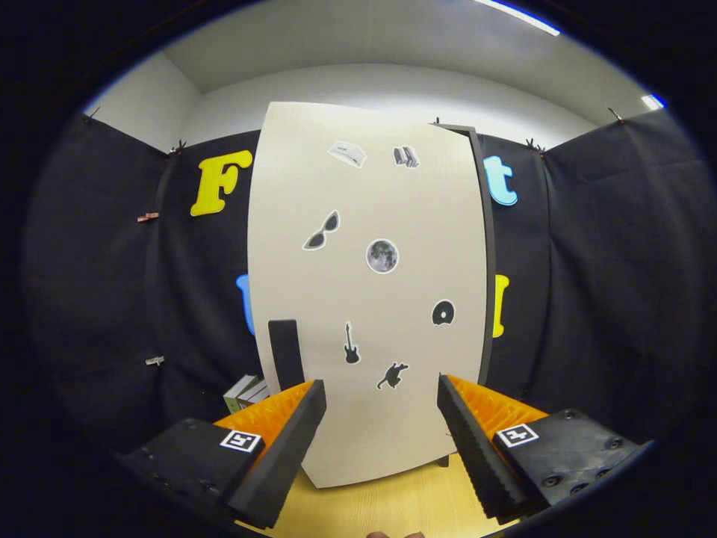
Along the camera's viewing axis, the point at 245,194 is 79.2 centimetres out.
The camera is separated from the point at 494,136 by 88.7 centimetres.
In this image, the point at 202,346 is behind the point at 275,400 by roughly 70.0 centimetres.
